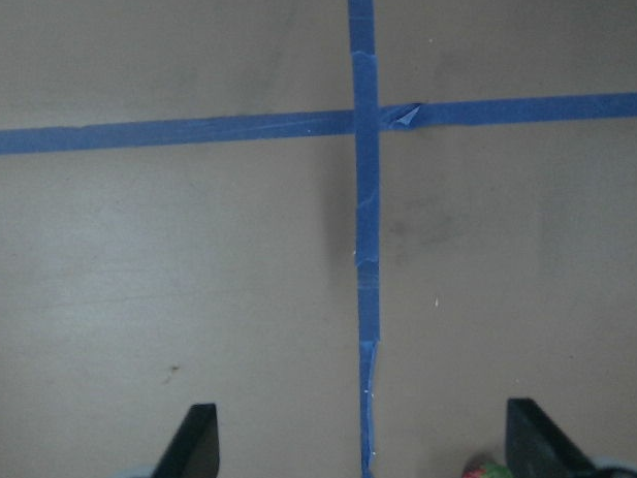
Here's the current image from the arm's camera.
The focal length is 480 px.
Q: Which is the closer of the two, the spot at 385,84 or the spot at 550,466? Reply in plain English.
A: Closer: the spot at 550,466
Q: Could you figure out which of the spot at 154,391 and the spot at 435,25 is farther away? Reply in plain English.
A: Looks like the spot at 154,391.
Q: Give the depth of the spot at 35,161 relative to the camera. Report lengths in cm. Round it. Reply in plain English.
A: Depth: 20 cm.
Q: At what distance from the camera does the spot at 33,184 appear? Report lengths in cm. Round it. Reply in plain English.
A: I'd estimate 20 cm.
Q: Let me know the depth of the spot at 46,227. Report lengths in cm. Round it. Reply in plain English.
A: Approximately 21 cm.
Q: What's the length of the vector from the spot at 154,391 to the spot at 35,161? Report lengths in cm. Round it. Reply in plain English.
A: Close to 12 cm.
